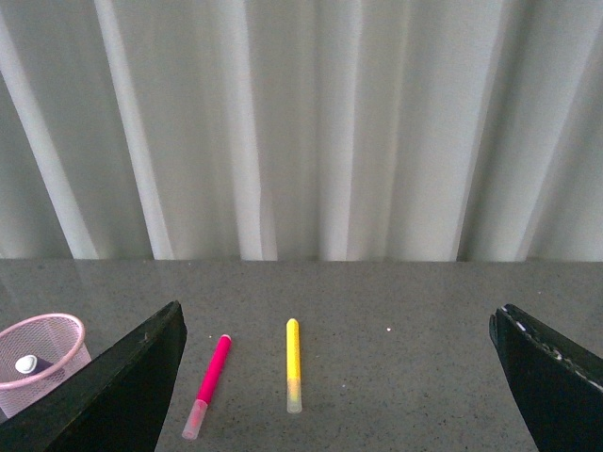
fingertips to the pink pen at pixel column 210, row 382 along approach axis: 19.7 centimetres
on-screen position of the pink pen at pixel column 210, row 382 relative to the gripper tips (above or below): below
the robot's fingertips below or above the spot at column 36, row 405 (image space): above
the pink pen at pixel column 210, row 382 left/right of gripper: left
